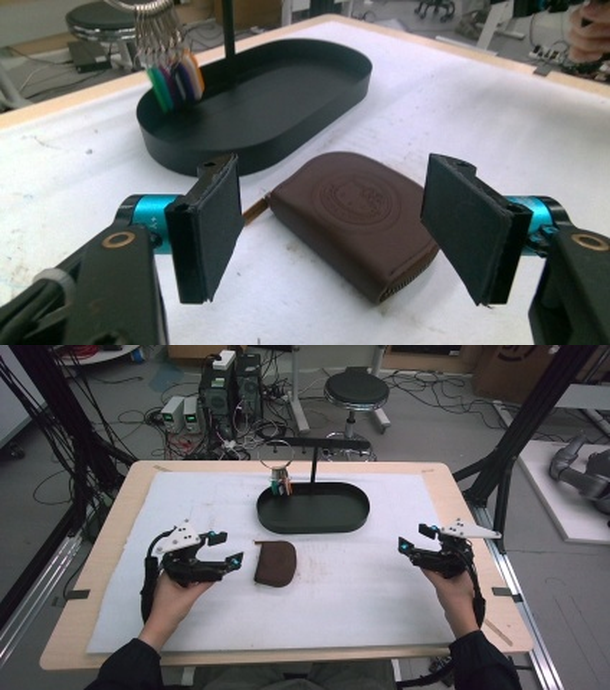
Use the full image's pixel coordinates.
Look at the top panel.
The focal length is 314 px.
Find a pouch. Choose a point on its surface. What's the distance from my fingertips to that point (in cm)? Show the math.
Where the fingertips would meet: at (332, 178), depth ≈ 11.2 cm
Pouch: at (352, 209), depth ≈ 20.3 cm
Forward = object depth − fingertip depth = 20.3 − 11.2 = 9.1 cm
Right of the fingertips ≈ 2.1 cm
Down from the fingertips ≈ 2.2 cm
Distance = √(forward² + right² + down²) = √(9.1² + 2.1² + 2.2²) = 9.6 cm
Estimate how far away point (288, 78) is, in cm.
41.1
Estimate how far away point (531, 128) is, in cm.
35.5
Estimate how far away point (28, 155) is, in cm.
26.7
